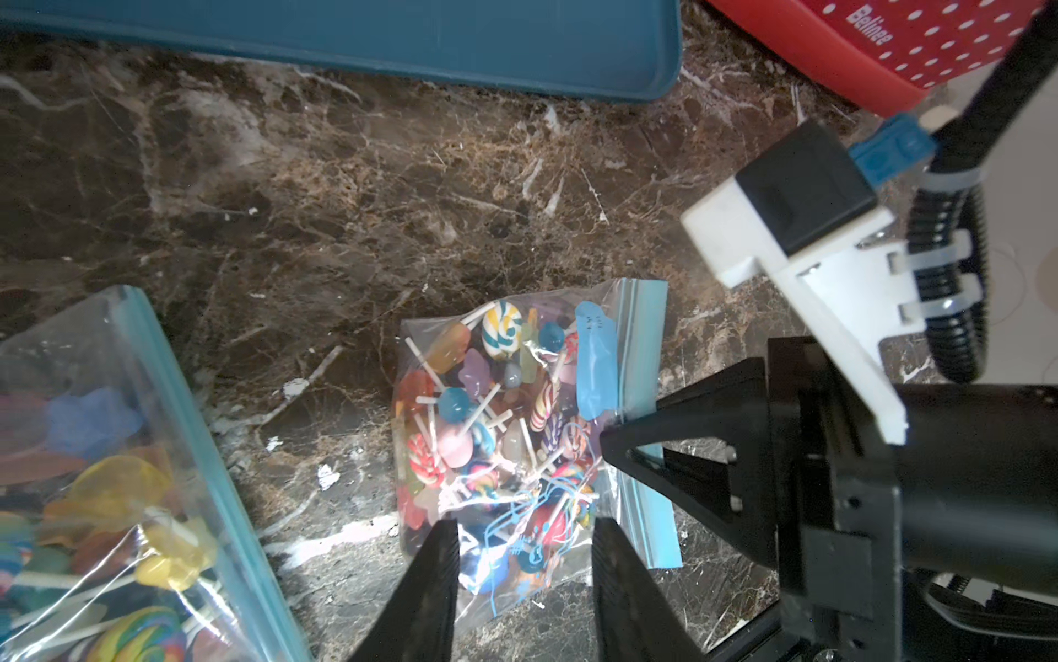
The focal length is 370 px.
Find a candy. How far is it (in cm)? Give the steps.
Position in the image: (503, 339)
Opposite edges: (501, 300), (501, 358)
Apparent span = 358 - 300 = 58 px
Actual span ≈ 2.5 cm
Depth = focal length × actual span / apparent span = 370 × 2.5 / 58 = 15.9 cm
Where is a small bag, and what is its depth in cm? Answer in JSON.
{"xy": [516, 414], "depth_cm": 17.4}
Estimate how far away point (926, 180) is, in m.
0.10
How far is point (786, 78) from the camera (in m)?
0.30
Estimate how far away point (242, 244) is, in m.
0.15
